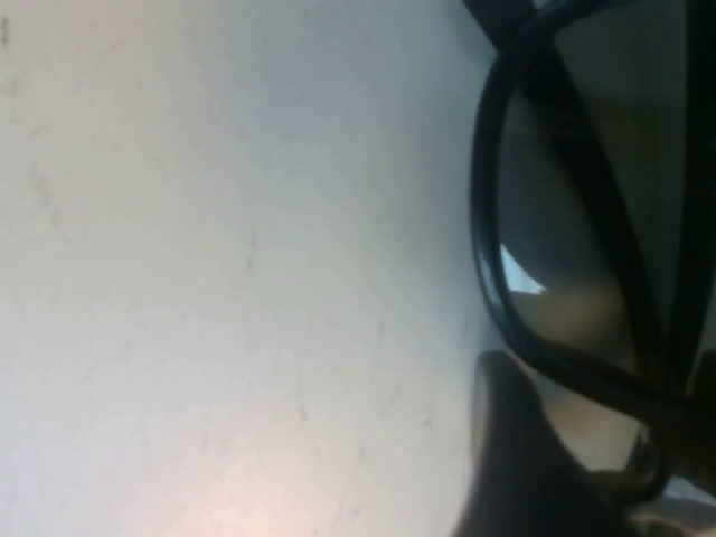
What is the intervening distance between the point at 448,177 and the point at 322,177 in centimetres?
2.4

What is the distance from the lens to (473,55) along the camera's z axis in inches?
4.90

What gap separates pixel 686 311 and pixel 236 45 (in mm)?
92

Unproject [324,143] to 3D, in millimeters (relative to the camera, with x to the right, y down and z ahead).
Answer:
(-6, -27, 129)

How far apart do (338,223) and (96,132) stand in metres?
0.047

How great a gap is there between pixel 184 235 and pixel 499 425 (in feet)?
0.234

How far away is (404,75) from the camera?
12.7 centimetres

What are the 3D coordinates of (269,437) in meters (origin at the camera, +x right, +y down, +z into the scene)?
(-0.018, 0.033, 0.144)

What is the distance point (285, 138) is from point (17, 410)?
0.075 metres

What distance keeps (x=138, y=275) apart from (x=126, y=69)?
0.124 feet

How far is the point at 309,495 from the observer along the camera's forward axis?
14.8 cm

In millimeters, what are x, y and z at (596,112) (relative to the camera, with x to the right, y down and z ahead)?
(40, -29, 115)

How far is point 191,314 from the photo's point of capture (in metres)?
0.135

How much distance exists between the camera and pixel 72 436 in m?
0.138

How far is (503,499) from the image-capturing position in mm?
72

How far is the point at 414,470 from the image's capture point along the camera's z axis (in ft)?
0.487

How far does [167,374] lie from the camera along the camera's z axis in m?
0.138

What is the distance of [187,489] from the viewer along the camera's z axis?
0.145 meters
